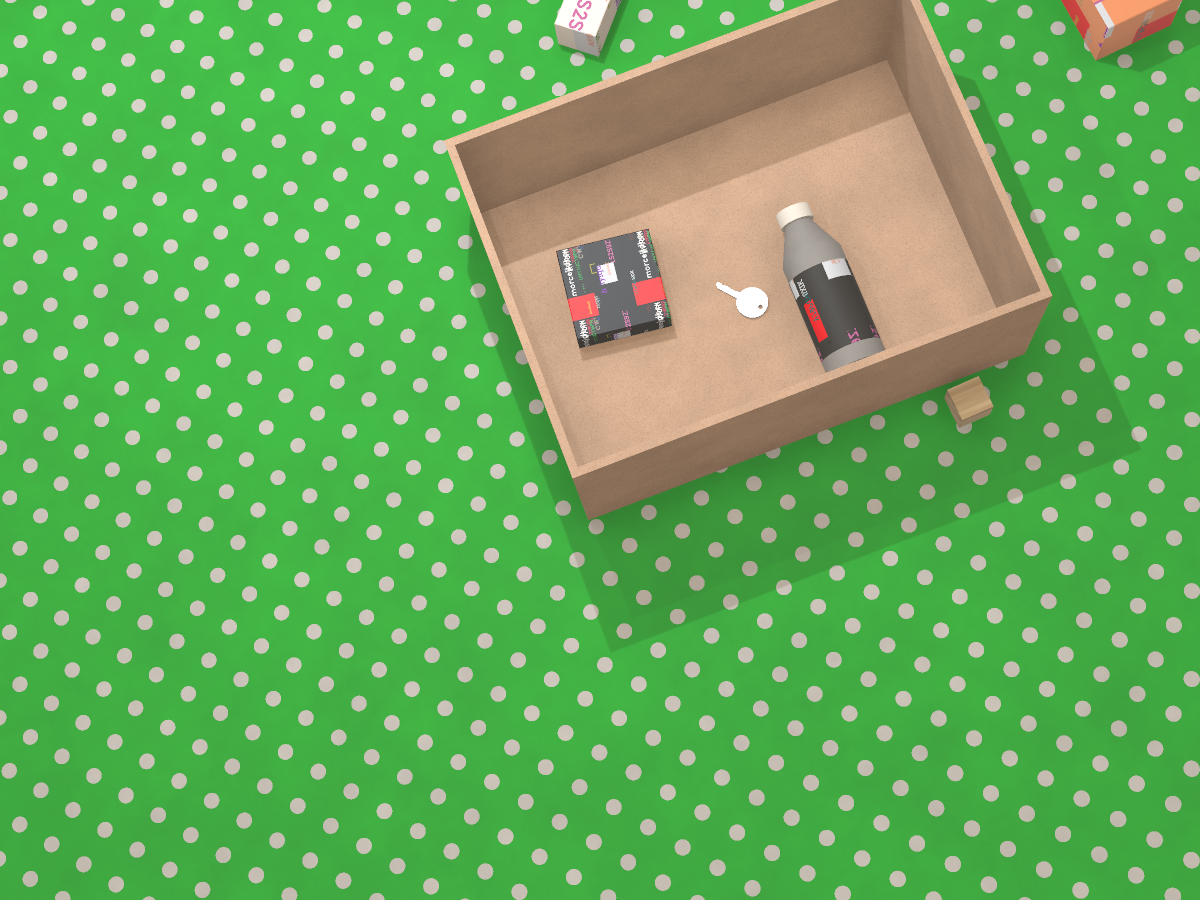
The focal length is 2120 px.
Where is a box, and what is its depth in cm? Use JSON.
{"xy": [614, 288], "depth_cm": 182.1}
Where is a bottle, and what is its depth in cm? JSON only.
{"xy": [826, 291], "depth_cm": 178.1}
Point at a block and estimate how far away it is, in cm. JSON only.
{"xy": [968, 402], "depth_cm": 178.0}
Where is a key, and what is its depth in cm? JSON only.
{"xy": [748, 300], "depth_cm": 183.6}
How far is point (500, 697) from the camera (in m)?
1.780
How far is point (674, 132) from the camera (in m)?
1.860
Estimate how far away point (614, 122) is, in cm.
178.8
